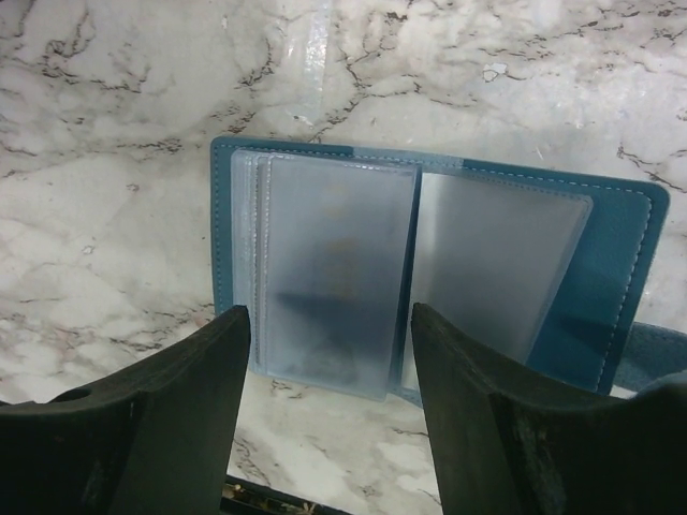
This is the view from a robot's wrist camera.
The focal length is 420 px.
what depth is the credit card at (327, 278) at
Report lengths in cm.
approximately 16.0 cm
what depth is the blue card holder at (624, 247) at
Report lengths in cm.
approximately 14.5 cm
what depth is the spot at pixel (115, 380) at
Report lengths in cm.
approximately 8.4 cm
